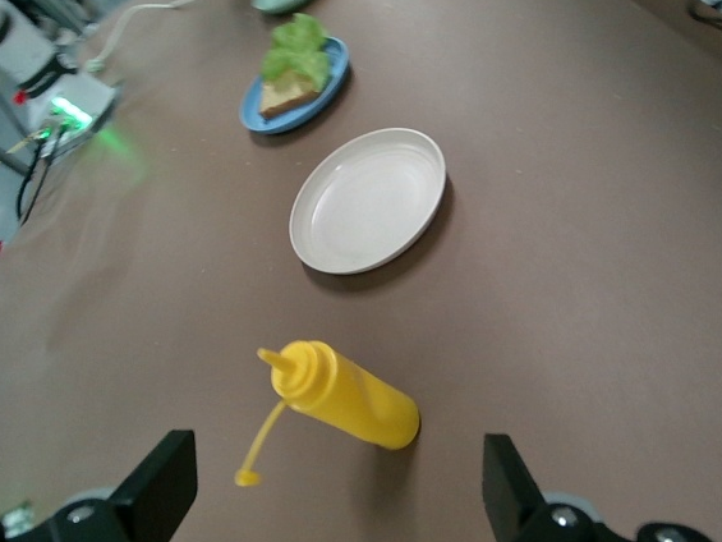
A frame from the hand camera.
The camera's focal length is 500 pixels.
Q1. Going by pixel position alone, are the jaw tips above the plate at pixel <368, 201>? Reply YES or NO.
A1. NO.

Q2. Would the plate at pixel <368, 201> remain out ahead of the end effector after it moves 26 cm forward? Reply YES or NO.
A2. YES.

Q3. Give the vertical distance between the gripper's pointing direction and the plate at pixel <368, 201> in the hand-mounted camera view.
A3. Up 8.4 cm.

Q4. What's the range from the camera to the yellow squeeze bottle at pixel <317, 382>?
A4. Roughly 30.3 cm.

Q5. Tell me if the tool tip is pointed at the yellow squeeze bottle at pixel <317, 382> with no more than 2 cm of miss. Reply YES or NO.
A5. NO.

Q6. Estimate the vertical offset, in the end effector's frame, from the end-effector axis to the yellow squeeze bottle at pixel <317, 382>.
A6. Down 2.9 cm.

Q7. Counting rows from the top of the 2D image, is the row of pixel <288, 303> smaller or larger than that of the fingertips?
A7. Smaller.

